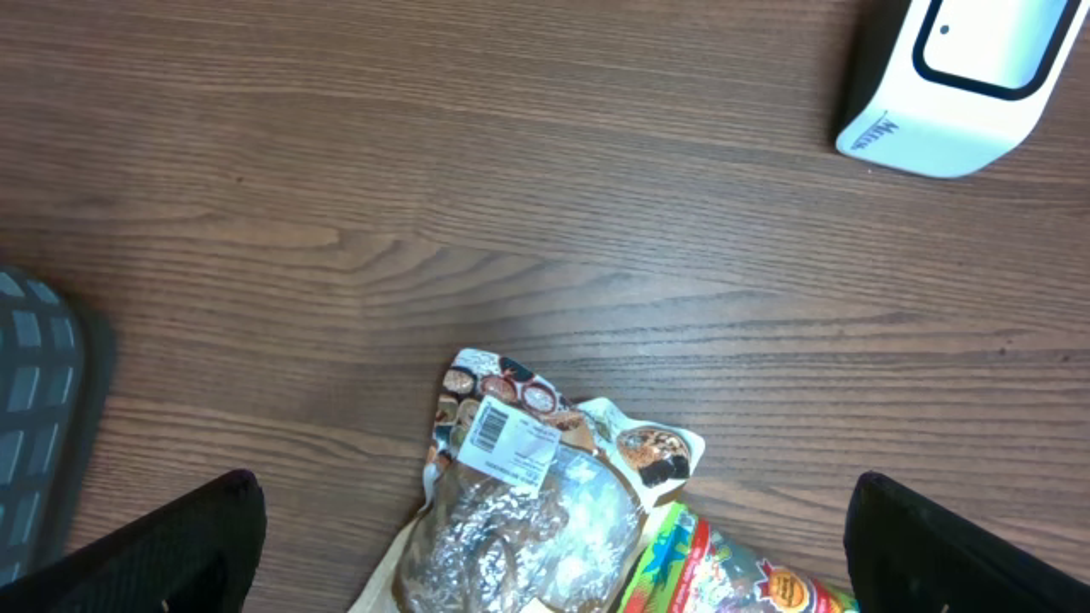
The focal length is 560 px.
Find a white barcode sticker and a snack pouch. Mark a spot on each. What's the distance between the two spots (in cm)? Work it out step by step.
White barcode sticker: at (508, 448), depth ≈ 30.5 cm
Snack pouch: at (554, 475), depth ≈ 30.3 cm
Difference across the image ≈ 2.9 cm
Depth difference = 30.5 - 30.3 = 0.2 cm
Straight-line distance = sqrt(difference across the image^2 + depth difference^2) = sqrt(2.9^2 + 0.2^2) = 2.9 cm
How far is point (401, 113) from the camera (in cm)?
35.9
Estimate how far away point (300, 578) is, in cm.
33.2
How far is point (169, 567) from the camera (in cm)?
7.1
